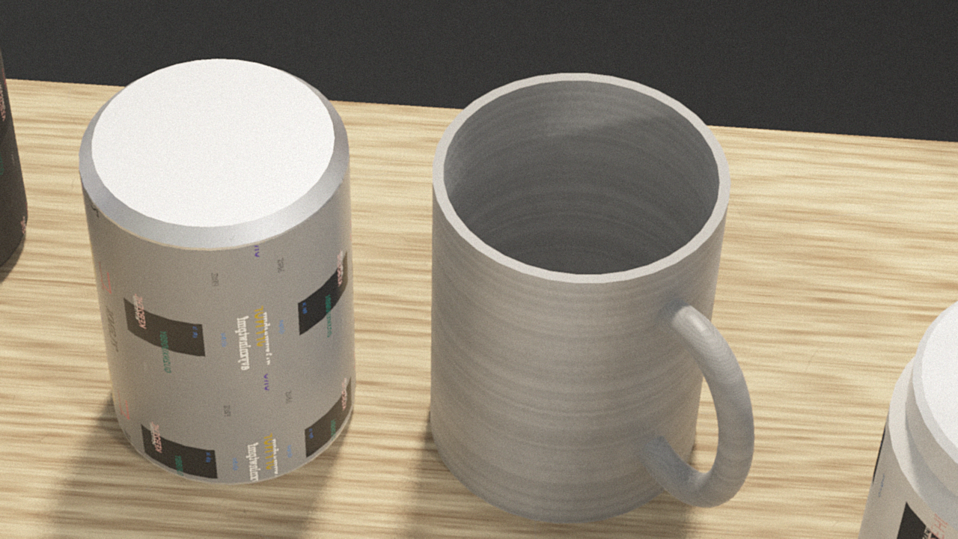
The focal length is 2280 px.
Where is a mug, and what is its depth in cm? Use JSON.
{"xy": [581, 350], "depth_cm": 61.8}
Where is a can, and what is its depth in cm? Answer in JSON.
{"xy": [223, 267], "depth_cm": 60.9}
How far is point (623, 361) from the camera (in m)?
0.624
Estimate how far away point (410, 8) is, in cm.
178.0
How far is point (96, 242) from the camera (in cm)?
62.7
